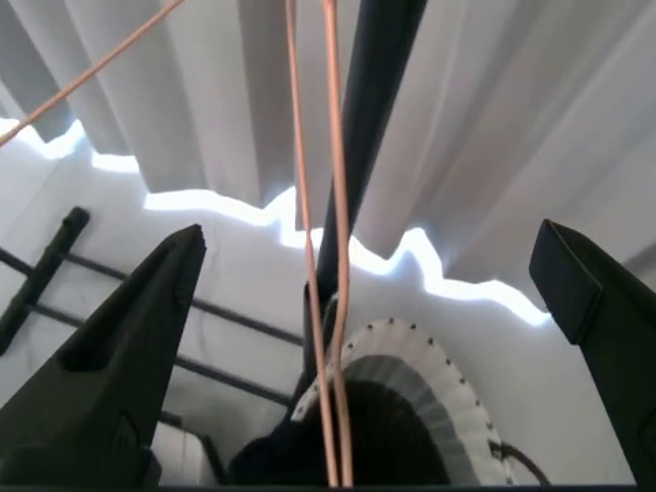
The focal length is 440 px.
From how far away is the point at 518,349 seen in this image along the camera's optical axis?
1141 millimetres

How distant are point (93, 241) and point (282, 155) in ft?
1.86

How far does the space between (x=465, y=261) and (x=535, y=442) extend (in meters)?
0.48

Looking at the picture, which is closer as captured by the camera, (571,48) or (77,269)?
(571,48)

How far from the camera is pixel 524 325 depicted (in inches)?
45.64

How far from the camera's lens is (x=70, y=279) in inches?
44.07

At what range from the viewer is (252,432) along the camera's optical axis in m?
1.02

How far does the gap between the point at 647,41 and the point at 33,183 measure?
1.36 m

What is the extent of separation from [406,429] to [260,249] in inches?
22.33

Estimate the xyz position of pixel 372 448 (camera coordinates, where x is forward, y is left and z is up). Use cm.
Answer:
(99.8, -10.1, -46.2)

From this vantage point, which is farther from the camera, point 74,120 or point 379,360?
point 74,120

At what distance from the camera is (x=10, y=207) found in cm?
116.7

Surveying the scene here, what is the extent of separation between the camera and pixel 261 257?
1162mm

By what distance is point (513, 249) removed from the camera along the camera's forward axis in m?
0.96

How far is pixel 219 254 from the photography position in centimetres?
115.9

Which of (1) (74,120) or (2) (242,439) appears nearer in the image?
(2) (242,439)

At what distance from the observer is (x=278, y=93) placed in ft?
2.66

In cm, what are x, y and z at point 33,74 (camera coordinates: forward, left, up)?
(104.8, 70.2, 40.9)

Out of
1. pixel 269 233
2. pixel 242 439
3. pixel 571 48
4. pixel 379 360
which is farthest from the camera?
pixel 269 233

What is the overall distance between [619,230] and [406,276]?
1.656ft

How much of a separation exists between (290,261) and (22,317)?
2.166ft

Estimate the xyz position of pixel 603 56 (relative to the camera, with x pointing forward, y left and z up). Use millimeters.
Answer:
(542, -347, 239)

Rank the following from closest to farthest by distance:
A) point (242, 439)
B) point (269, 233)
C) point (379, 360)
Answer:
point (379, 360) < point (242, 439) < point (269, 233)
